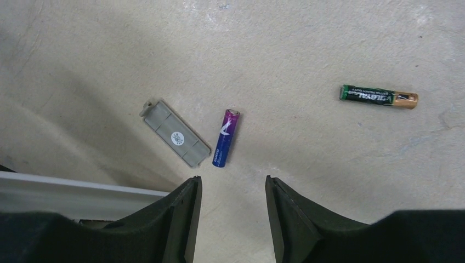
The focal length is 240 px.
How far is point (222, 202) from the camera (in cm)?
19.6
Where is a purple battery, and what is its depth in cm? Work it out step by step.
Location: (226, 137)
Opposite edges: (217, 167), (233, 110)
Size in the image = √((233 - 217)² + (167 - 110)²) = 59 px
True size ≈ 4.3 cm
Distance from the camera = focal length · true size / size in the image = 240 · 4.3 / 59 = 17.5 cm
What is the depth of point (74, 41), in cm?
18.1
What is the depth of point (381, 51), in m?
0.144
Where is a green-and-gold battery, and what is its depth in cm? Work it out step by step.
Location: (378, 96)
Opposite edges: (340, 92), (417, 101)
Size in the image = √((417 - 340)² + (101 - 92)²) = 78 px
True size ≈ 4.4 cm
Distance from the camera = focal length · true size / size in the image = 240 · 4.4 / 78 = 13.5 cm
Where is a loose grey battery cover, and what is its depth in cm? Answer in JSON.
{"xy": [175, 139], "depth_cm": 18.6}
